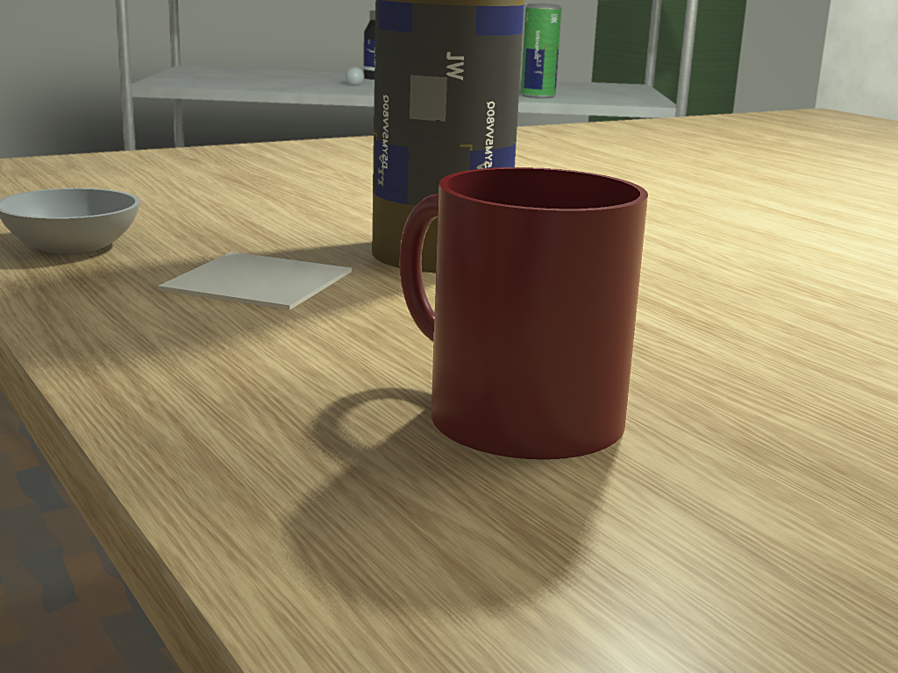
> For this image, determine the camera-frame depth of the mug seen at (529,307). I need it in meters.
0.407
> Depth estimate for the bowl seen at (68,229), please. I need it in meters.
0.647
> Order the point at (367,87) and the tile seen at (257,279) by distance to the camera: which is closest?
tile seen at (257,279)
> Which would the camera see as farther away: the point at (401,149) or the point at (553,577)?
point at (401,149)
